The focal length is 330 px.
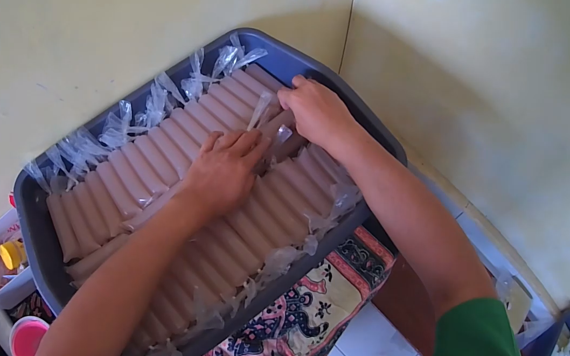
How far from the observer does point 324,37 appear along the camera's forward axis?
0.817 m

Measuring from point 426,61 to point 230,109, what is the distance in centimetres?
55.4

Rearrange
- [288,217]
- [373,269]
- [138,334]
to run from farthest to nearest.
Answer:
[373,269], [288,217], [138,334]

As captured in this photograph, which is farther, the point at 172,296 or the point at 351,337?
the point at 351,337

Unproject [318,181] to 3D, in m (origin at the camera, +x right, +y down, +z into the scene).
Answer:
(0.048, 0.005, 0.482)

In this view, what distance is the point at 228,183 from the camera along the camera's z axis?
40.7cm

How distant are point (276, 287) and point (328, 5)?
25.35 inches

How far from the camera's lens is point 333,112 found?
0.424 metres

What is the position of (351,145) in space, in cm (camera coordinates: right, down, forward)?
(8.4, -3.9, 40.5)

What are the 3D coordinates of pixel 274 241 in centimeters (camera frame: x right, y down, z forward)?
(-1.1, 8.4, 43.3)

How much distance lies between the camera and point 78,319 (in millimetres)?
248

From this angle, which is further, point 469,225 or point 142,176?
point 469,225

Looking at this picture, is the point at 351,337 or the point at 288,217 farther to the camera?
the point at 351,337

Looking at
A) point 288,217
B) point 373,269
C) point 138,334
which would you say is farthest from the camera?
point 373,269

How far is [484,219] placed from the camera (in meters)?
0.915

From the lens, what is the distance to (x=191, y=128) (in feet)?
1.639

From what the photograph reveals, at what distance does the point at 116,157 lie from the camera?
1.502 ft

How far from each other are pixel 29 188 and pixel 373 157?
0.480 m

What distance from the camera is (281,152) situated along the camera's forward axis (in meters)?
0.495

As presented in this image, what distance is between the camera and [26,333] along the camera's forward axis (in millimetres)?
328

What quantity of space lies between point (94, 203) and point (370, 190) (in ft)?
1.241

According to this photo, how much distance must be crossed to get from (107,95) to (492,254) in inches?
43.69

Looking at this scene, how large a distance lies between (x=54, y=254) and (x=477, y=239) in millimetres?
1071
